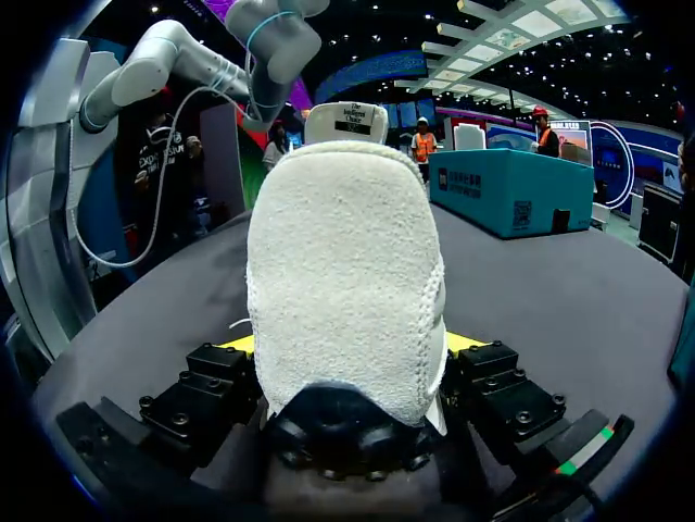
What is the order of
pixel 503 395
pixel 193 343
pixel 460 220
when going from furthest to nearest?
pixel 460 220
pixel 193 343
pixel 503 395

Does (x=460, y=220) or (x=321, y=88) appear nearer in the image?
(x=460, y=220)

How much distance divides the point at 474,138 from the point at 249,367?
7994 mm

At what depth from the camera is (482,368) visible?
0.063 metres

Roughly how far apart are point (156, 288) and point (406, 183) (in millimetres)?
367

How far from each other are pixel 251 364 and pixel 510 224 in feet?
1.221

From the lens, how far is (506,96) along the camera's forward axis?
5.176m

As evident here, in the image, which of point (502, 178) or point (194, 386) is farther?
point (502, 178)

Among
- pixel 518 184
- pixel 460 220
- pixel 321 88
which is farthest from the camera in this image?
pixel 321 88

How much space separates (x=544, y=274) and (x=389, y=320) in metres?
0.256

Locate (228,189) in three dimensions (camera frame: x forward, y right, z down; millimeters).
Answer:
(3743, -2300, -1116)

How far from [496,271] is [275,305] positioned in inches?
9.80

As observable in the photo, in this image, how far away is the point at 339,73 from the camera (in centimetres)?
548.3

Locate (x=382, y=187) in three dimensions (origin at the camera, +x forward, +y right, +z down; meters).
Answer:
(0.061, 0.008, -0.017)

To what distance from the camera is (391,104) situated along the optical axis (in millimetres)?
5839

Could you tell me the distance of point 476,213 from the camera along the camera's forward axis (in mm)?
387

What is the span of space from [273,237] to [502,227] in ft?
1.177

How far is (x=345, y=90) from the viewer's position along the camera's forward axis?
5.824 m

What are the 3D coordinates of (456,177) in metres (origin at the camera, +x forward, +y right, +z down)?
(0.447, 0.225, -0.156)

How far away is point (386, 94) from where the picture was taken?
18.872ft

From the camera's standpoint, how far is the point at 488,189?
1.100 feet

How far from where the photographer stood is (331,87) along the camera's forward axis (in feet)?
18.922
